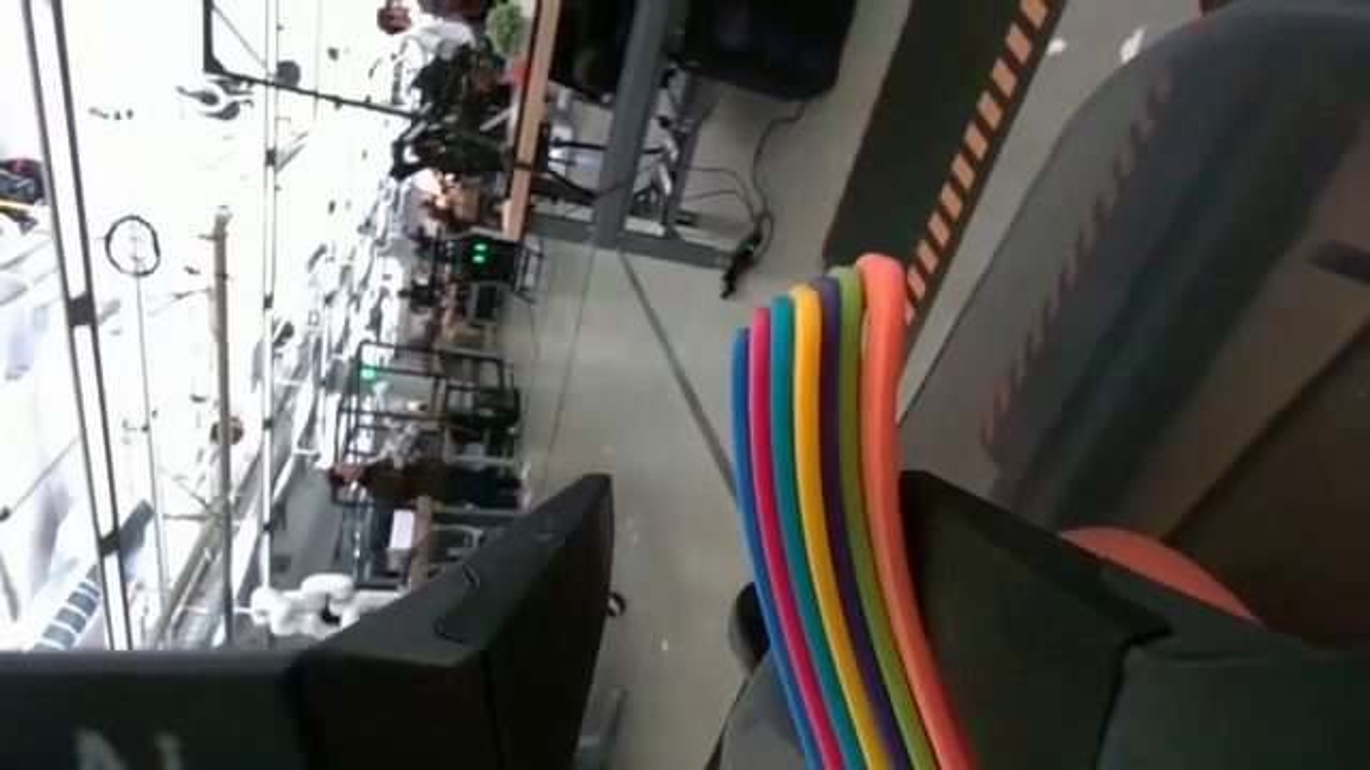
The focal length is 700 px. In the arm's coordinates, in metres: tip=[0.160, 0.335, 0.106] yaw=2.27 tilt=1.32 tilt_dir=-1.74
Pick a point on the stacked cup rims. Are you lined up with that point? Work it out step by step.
Stacked cup rims: at (825, 514)
Going straight down, the gripper lands at: (1202, 568)
Gap right in the image ~ 0.016 m, ignoring height (the point only appears left of the landing spot because of the viewpoint)
Gap up in the image ~ -0.004 m
Image right, in the arm's axes = (cos(yaw), sin(yaw)) = (cos(2.27), sin(2.27)) = (-0.644, 0.765)
Image up, in the arm's axes = (-sin(yaw), cos(yaw)) = (-0.765, -0.644)
Move = gap right * image right + gap up * image up = 0.016 * (-0.644, 0.765) + (-0.004) * (-0.765, -0.644) = (-0.007, 0.015) m
Target = tip + move = (0.160, 0.335) + (-0.007, 0.015) = (0.153, 0.350) m
Distance to move = sqrt((-0.007)**2 + 0.015**2) = 0.017 m
Lined up (within 0.02 m)? 0.017 < 0.02, so yes
